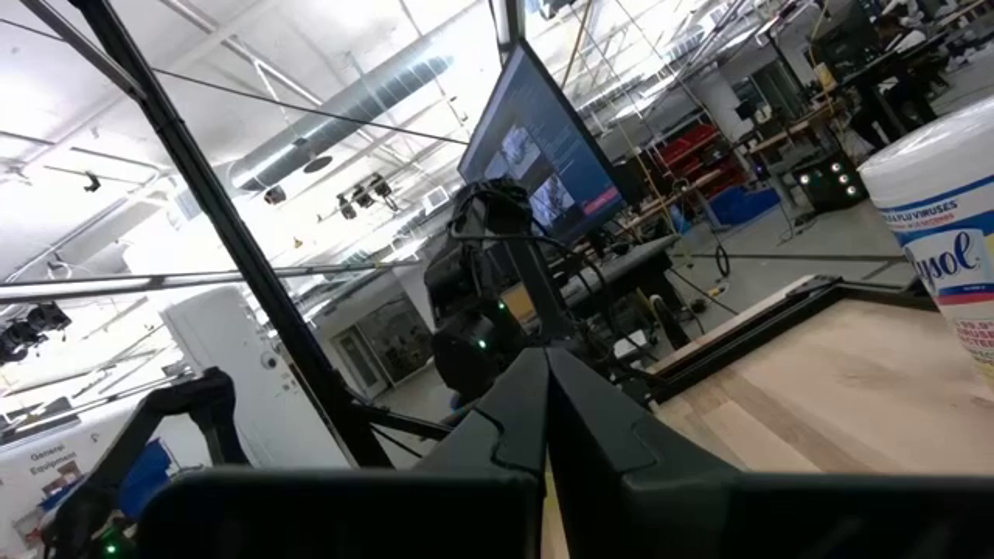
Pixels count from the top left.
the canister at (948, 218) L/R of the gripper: Right
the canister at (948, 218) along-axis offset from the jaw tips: 218 mm
